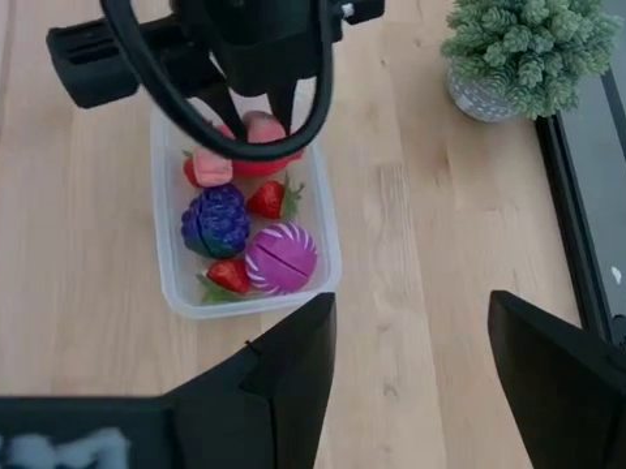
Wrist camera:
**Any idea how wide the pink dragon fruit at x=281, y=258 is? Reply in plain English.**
The pink dragon fruit at x=281, y=258 measures 51 mm across.

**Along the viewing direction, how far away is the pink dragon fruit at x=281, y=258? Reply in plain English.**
The pink dragon fruit at x=281, y=258 appears at a camera distance of 304 mm.

